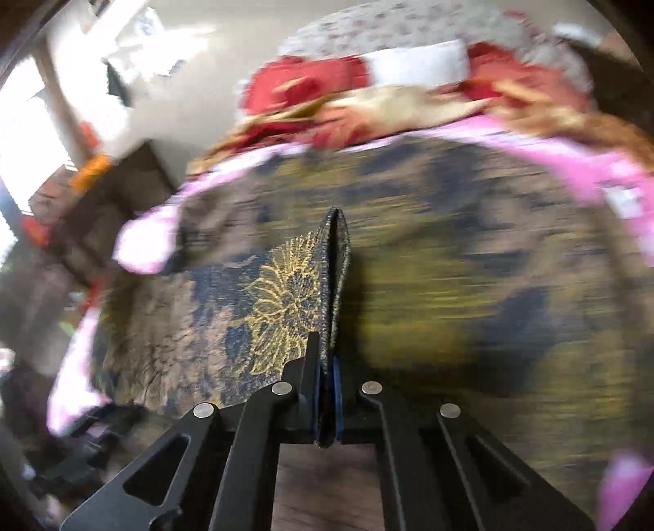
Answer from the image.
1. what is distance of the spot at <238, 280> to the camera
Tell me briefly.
Depth: 7.4 inches.
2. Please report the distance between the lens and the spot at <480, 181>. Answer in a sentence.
That's 4.9 inches.
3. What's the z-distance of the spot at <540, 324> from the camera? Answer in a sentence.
It's 3.6 inches away.
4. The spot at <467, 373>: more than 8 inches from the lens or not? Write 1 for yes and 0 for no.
0
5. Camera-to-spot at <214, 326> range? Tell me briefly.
Maybe 6.8 inches.
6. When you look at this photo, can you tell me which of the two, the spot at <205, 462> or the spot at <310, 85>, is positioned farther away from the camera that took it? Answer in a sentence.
The spot at <310, 85> is farther.
